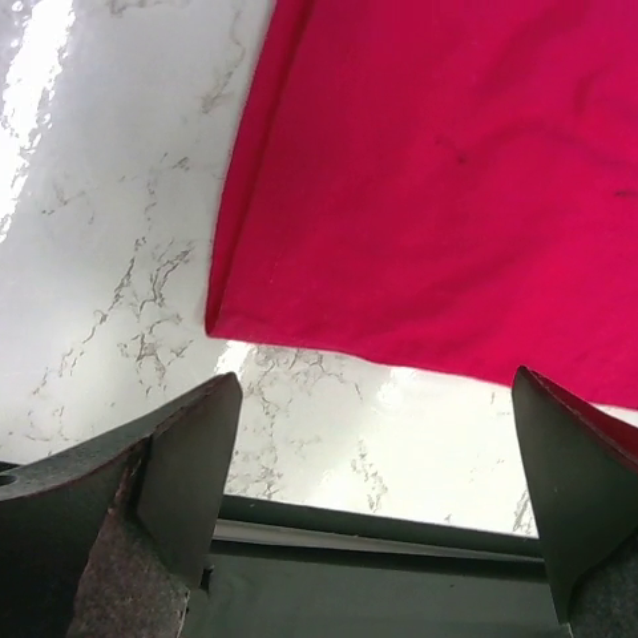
> In the direction the fingers point, how far is the red cloth at pixel (479, 189) ahead of the jaws?
1: 5.9 inches
2: 3.1 inches
3: 11.2 inches
2
> How far does the red cloth at pixel (479, 189) sit to either side of the jaws?
1: left 1.5 inches
2: right 1.5 inches
2
